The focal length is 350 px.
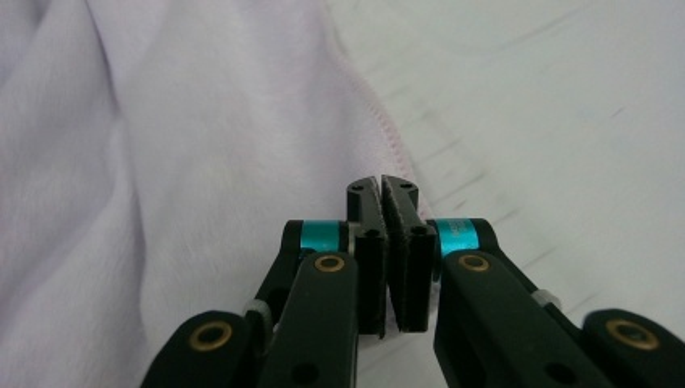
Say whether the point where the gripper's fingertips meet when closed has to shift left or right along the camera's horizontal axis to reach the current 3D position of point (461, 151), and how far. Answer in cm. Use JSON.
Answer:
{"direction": "right", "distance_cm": 4.2}

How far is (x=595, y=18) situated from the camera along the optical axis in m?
0.18

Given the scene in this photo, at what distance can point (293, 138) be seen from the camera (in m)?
0.16

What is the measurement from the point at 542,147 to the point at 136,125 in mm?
183

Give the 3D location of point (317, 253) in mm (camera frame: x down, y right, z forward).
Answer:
(13, -5, 75)

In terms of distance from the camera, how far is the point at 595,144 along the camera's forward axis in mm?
147

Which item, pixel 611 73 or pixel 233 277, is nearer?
pixel 233 277

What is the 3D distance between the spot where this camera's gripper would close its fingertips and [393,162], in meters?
0.03

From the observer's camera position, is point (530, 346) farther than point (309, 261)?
No

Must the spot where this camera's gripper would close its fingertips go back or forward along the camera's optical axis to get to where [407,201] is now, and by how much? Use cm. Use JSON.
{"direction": "back", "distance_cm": 1.9}

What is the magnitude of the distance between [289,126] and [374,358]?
0.336ft

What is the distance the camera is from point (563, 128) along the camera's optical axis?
152 mm

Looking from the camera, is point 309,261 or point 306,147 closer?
point 309,261

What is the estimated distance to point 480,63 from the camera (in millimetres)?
172

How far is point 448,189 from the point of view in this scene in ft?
0.47

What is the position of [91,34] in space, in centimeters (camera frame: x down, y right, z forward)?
(-8.2, -13.0, 18.0)

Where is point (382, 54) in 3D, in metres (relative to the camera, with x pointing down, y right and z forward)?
(-0.072, 0.021, 0.180)

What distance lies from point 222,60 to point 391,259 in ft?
0.47

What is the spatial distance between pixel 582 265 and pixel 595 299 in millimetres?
12

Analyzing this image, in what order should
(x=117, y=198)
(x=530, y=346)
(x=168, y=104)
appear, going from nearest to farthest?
(x=530, y=346)
(x=117, y=198)
(x=168, y=104)

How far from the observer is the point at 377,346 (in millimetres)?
119

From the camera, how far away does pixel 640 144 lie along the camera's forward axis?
0.478 ft

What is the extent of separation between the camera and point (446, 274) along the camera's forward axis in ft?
0.23

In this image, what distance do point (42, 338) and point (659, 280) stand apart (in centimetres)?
20.2

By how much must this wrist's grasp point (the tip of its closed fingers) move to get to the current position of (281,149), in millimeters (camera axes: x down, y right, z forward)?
(-26, -35, 41)

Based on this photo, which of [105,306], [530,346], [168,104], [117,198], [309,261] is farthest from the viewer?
[168,104]

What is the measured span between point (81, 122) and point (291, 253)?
0.15m
